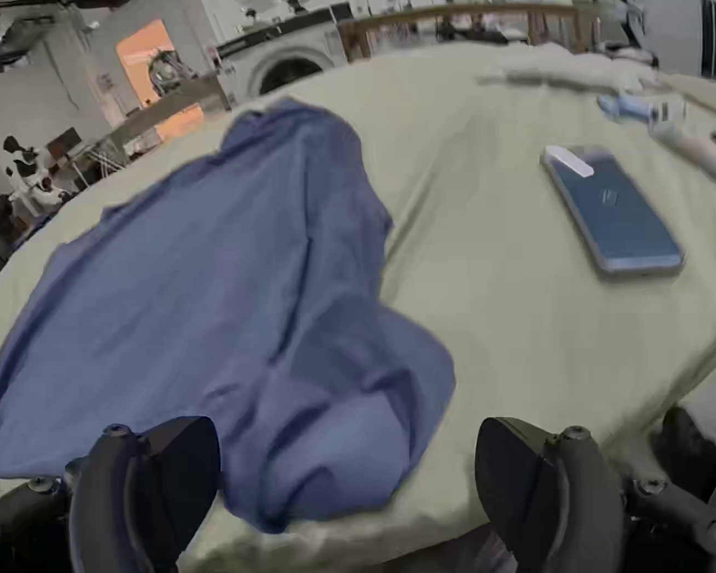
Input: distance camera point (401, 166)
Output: Roughly 28.9 cm from the viewpoint.
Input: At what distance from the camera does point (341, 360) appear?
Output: I'd say 17.3 cm.
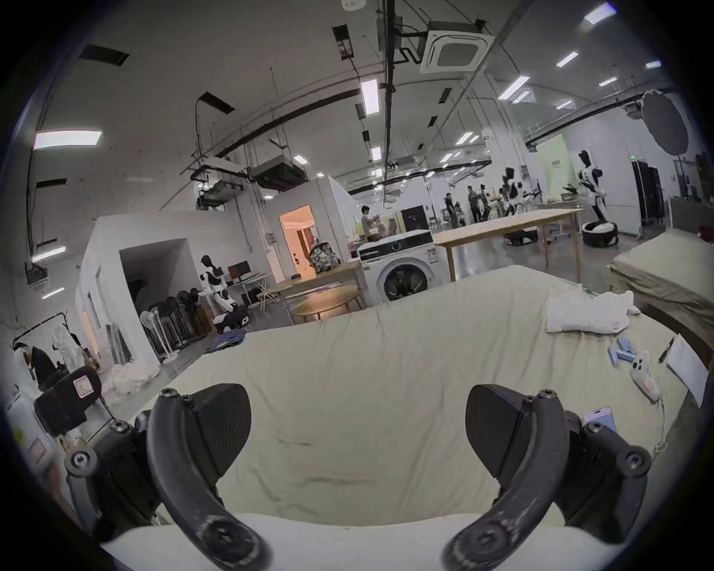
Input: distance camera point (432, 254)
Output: Roughly 154.8 cm from the viewpoint.
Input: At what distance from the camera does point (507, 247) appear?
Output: I'd say 362.1 cm.
